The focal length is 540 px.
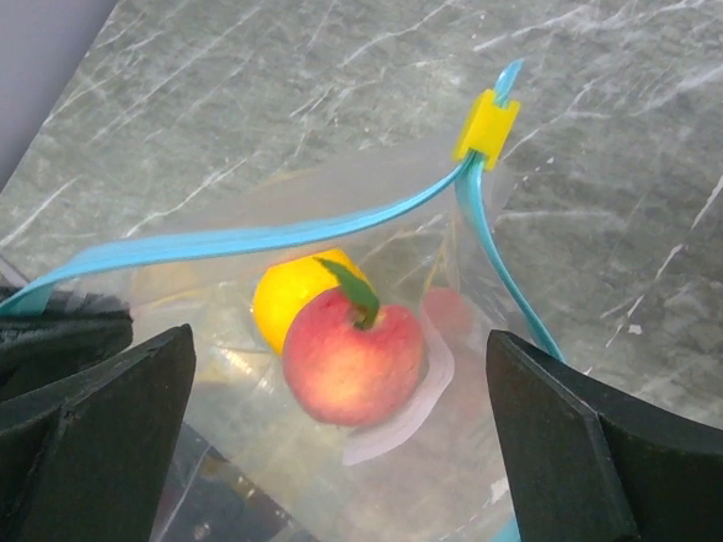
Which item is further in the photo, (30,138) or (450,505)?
(30,138)

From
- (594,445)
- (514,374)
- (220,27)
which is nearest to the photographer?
(594,445)

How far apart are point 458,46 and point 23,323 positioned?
0.365 meters

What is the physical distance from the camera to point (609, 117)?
368 millimetres

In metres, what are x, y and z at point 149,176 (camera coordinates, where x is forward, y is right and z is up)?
(0.457, -0.182, 0.081)

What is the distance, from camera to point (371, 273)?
1.306 feet

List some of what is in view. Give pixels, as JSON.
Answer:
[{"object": "yellow lemon", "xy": [292, 295]}, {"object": "red-and-yellow toy peach", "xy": [353, 363]}, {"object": "white label", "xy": [408, 412]}, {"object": "yellow slider clip", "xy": [486, 125]}]

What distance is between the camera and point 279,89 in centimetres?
43.4

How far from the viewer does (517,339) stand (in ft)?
0.429

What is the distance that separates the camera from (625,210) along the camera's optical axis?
1.179 feet

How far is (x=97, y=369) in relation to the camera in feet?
0.357

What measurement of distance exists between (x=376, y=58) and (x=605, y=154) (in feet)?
0.604

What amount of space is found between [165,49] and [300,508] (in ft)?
1.305

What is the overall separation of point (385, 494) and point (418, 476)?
2.8 cm

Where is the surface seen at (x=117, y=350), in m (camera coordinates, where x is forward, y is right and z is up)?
(0.151, -0.069, -0.023)

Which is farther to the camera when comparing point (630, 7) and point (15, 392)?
point (630, 7)

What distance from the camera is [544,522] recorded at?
10.3 cm

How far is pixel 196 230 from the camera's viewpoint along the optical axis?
439 mm
